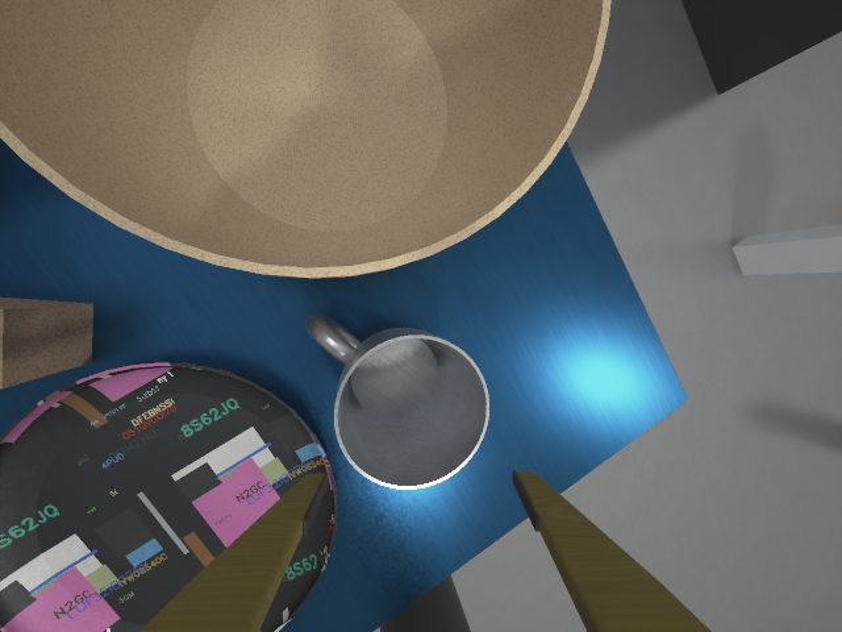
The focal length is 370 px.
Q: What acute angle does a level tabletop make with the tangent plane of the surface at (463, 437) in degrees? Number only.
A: 89
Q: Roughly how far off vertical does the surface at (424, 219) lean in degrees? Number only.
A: 24
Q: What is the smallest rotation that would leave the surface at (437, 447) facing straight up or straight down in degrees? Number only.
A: 88
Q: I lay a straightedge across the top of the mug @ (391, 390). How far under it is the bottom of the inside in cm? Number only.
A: 7.6
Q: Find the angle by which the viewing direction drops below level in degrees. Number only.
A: 78
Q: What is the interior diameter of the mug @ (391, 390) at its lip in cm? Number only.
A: 7.4
